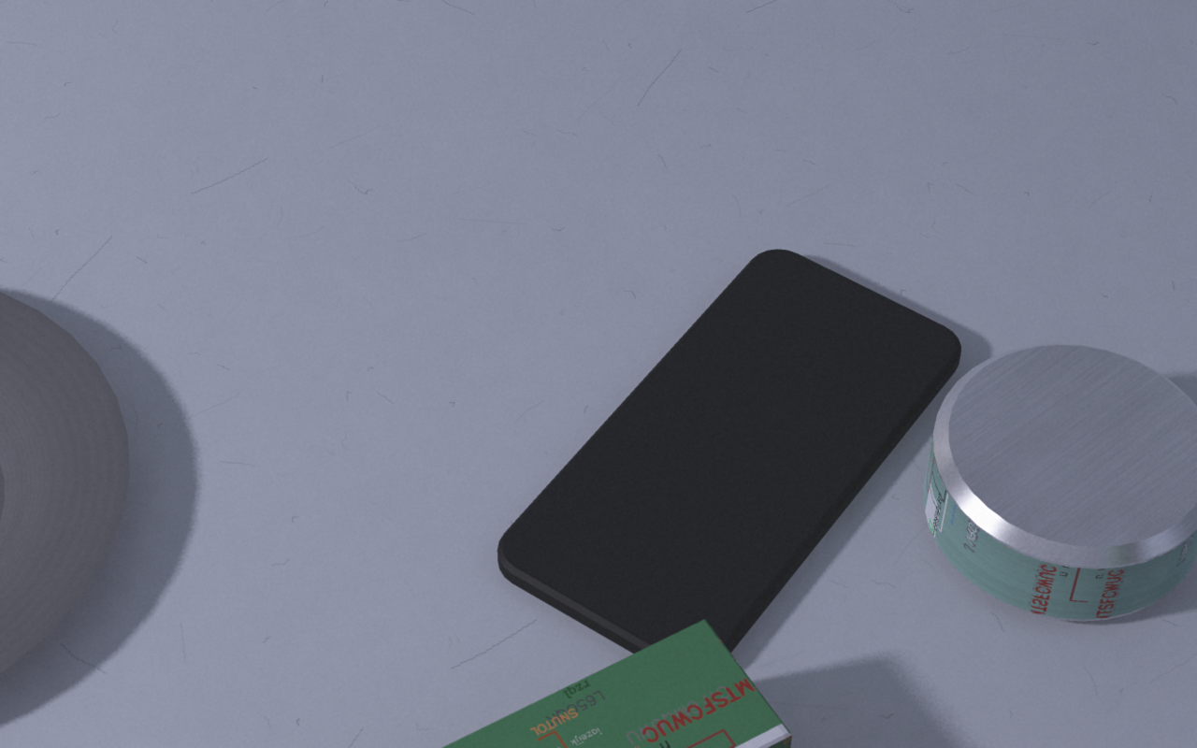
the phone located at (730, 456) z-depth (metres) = 0.765
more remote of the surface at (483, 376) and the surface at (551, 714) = surface at (483, 376)
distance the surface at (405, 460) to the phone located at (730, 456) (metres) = 0.101
